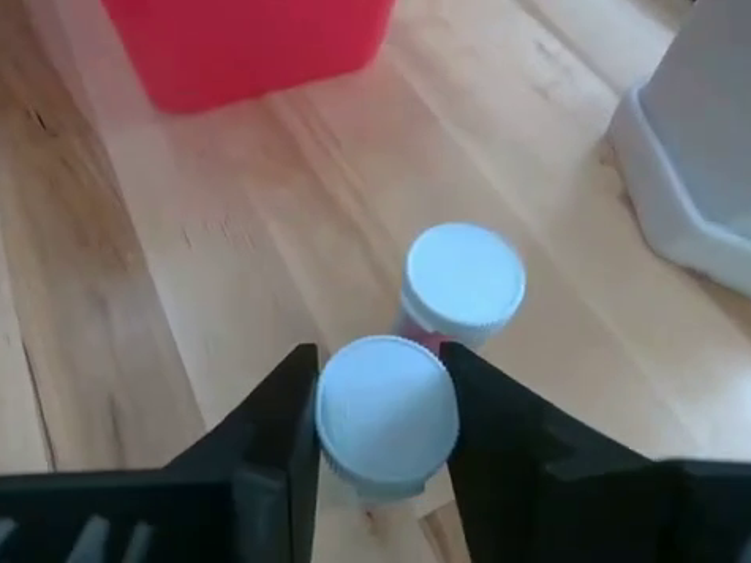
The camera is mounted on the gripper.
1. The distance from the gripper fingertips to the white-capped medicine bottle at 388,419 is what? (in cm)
2.1 centimetres
